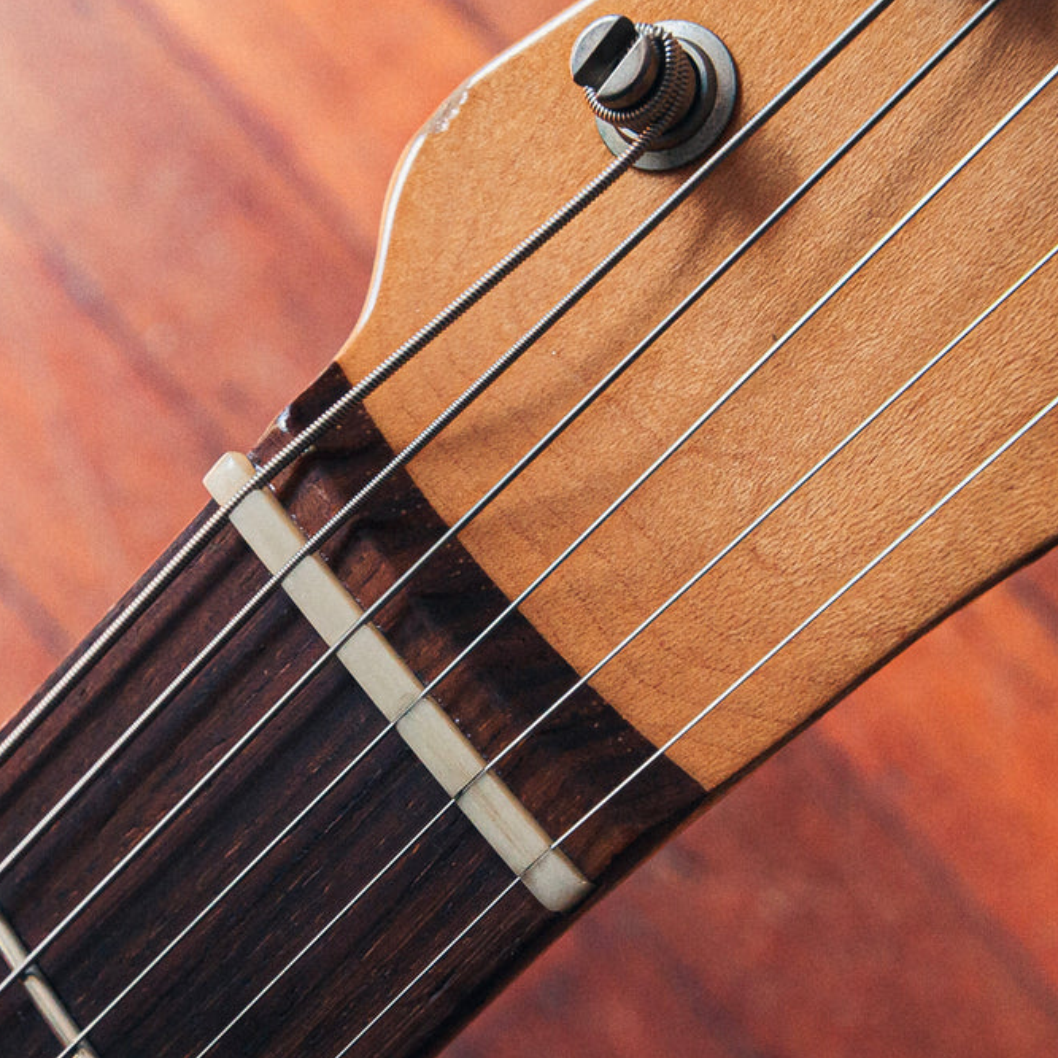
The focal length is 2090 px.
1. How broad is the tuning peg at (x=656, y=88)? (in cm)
1.1 cm
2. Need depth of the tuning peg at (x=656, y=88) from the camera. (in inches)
6.0 in
